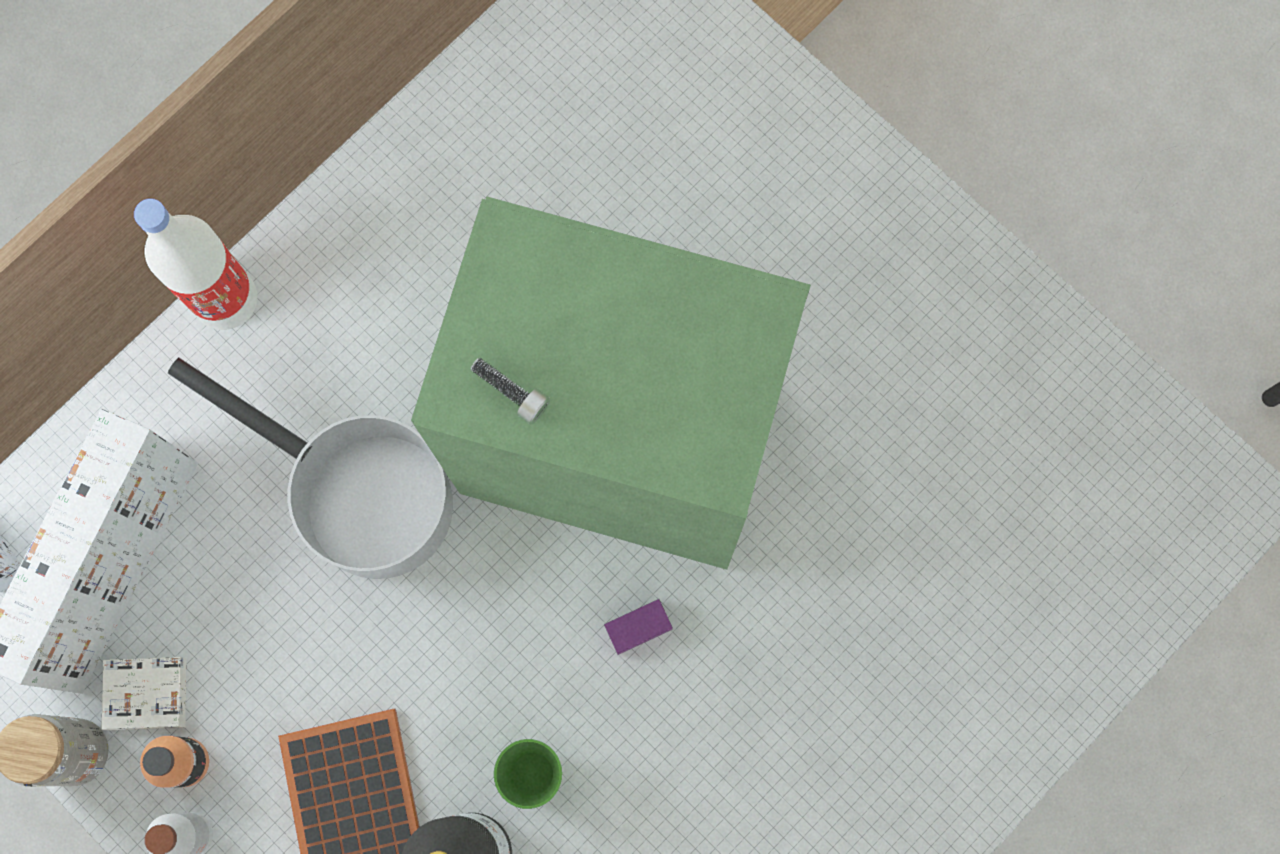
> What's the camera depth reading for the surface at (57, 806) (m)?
2.44
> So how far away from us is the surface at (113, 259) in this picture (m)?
2.01
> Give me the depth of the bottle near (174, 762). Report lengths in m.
1.76
